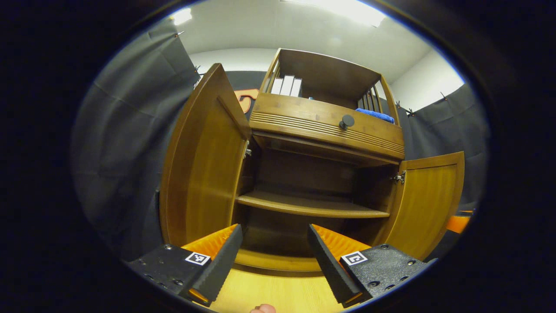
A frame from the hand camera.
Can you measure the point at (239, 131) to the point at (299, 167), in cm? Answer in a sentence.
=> Going straight from the point at (239, 131) to the point at (299, 167) covers 44.1 cm.
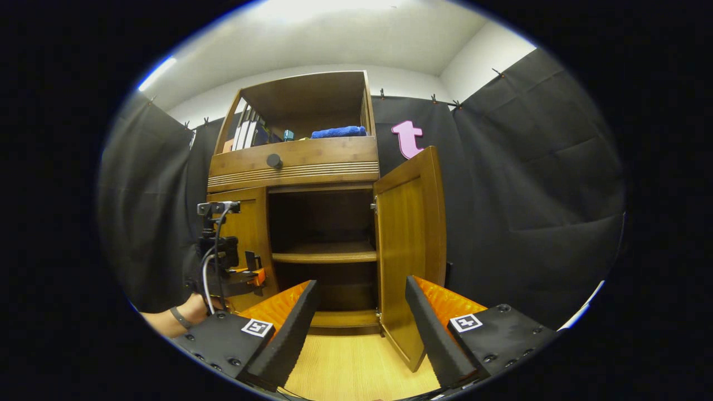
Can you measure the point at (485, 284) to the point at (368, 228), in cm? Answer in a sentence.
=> Going straight from the point at (485, 284) to the point at (368, 228) covers 86.0 cm.
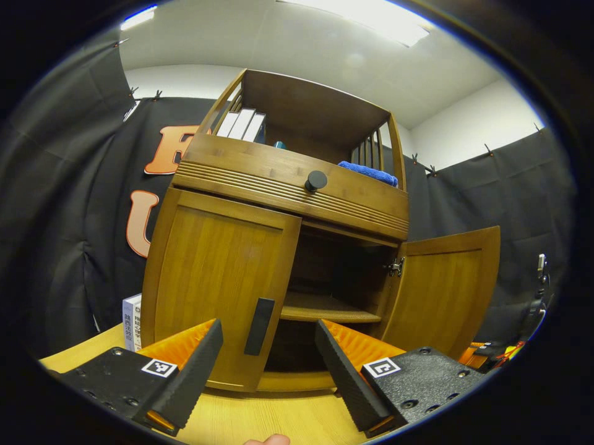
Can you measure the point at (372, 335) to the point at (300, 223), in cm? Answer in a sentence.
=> Going straight from the point at (372, 335) to the point at (300, 223) covers 37.5 cm.
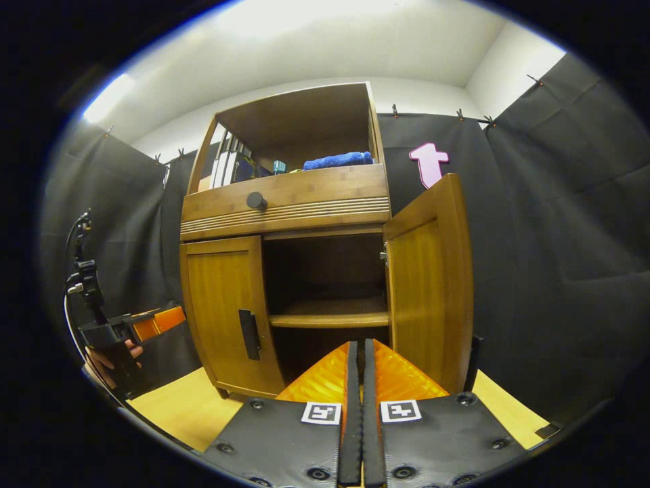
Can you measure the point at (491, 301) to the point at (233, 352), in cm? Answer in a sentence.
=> Going straight from the point at (491, 301) to the point at (233, 352) covers 103.1 cm.
